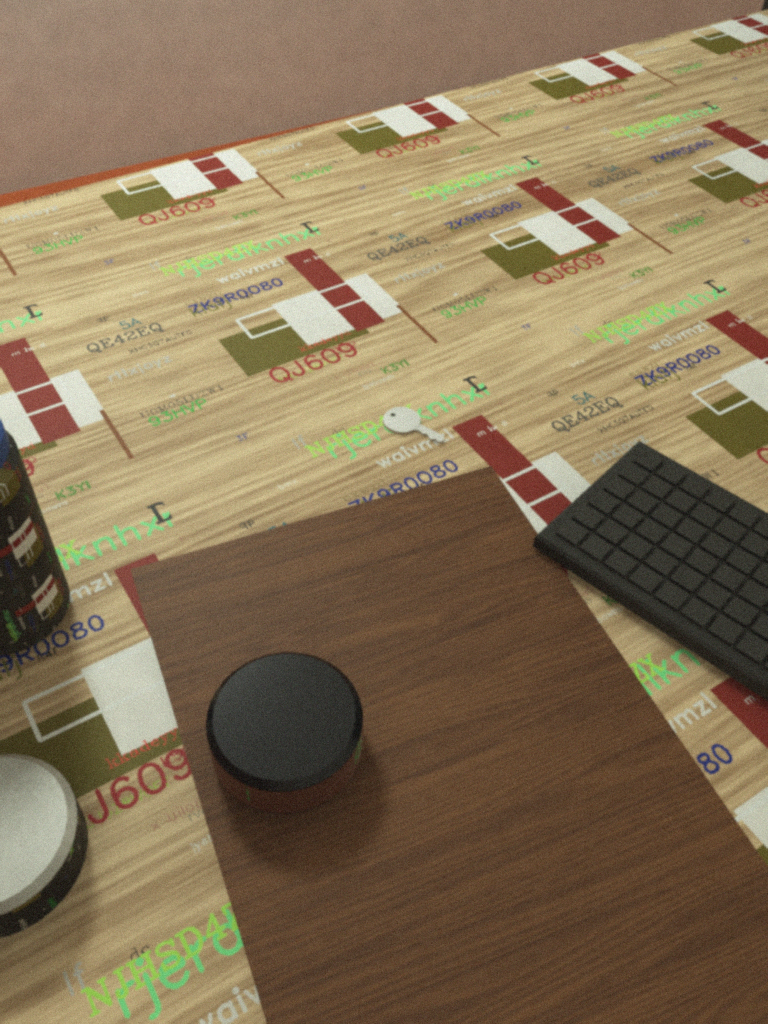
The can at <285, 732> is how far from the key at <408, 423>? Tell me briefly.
The key at <408, 423> and the can at <285, 732> sit about 293 millimetres from each other.
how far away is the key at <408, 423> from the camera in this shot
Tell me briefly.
The distance between the lens and the key at <408, 423> is 711 millimetres.
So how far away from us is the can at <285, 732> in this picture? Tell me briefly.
The camera is separated from the can at <285, 732> by 495 millimetres.
